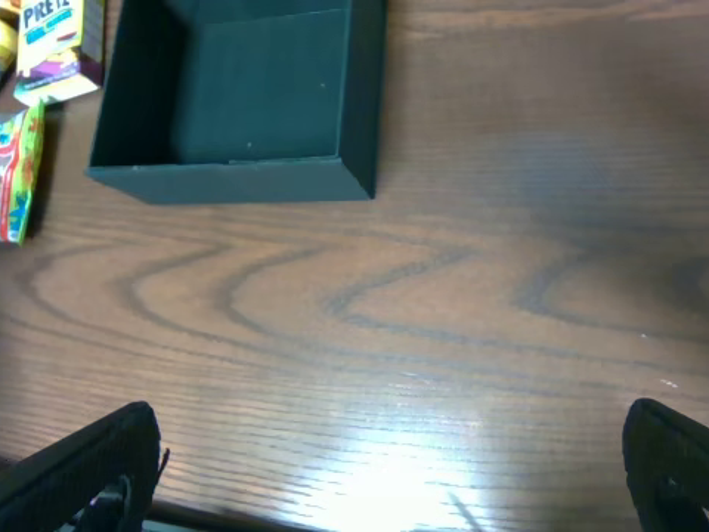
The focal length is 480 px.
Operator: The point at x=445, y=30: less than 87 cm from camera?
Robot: yes
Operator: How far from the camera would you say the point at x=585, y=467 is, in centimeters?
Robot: 29.2 cm
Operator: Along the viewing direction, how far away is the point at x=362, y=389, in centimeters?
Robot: 34.3 cm
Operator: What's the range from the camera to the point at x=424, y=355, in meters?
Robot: 0.335 m
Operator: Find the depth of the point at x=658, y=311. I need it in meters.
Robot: 0.298 m
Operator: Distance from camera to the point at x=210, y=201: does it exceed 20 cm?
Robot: yes
